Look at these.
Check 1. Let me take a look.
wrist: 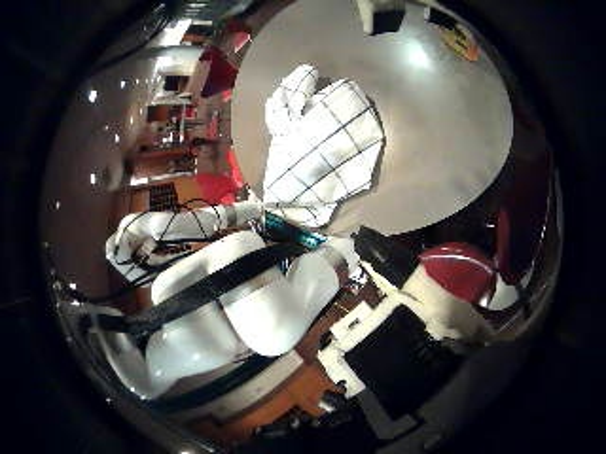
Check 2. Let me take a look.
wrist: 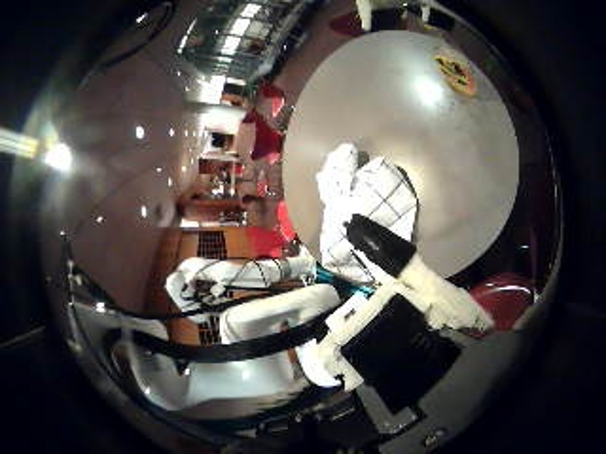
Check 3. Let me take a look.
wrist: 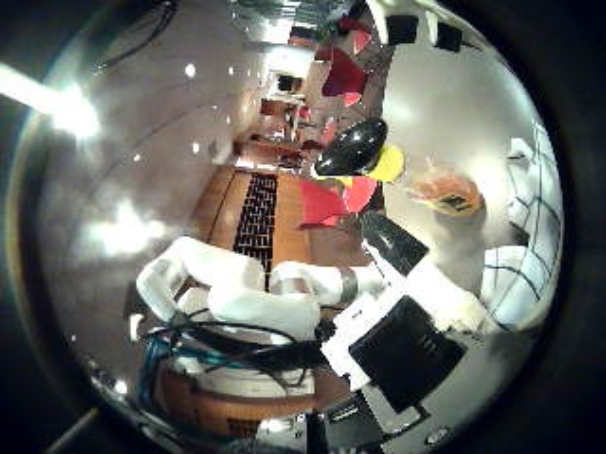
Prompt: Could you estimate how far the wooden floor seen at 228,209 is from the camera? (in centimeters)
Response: around 325.3 centimeters

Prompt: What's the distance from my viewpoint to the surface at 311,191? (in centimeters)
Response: around 119.3 centimeters

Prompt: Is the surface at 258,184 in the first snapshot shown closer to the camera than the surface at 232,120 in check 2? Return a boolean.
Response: true

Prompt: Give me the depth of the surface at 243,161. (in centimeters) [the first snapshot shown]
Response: around 52.4 centimeters

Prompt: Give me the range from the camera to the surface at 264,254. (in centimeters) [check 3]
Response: around 301.7 centimeters

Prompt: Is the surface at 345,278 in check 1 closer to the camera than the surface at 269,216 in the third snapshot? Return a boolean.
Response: true

